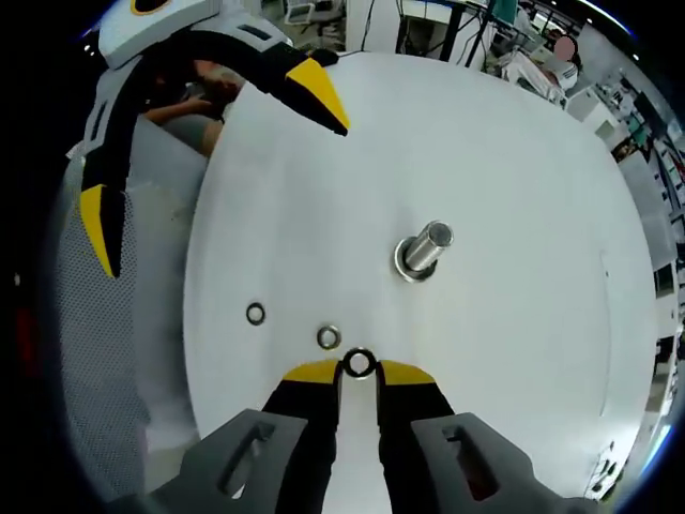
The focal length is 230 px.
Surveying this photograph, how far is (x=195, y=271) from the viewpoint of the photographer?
7.37 inches

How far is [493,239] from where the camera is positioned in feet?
0.647

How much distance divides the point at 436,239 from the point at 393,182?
10.8cm

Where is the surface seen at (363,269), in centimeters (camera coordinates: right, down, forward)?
(1.1, 0.6, 18.8)

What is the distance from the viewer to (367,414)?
154mm

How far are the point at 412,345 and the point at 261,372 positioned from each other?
127mm

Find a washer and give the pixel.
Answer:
(359, 364)

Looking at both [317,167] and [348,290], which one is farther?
[317,167]

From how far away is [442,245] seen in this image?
12.6 centimetres

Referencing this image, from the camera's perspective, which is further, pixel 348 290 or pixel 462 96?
pixel 462 96

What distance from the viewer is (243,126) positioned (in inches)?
9.50

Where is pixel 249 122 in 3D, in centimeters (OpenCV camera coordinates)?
(-13.6, -18.9, 24.4)

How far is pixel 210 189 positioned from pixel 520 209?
14.23 inches

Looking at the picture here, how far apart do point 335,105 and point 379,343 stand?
0.167 meters

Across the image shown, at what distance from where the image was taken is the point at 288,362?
0.167m

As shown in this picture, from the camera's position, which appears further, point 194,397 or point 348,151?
point 348,151

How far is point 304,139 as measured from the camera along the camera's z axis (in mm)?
230

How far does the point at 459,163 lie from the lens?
0.732 feet

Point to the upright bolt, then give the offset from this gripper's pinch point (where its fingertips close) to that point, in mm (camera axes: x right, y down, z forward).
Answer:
(425, 250), offset (43, -69, 11)
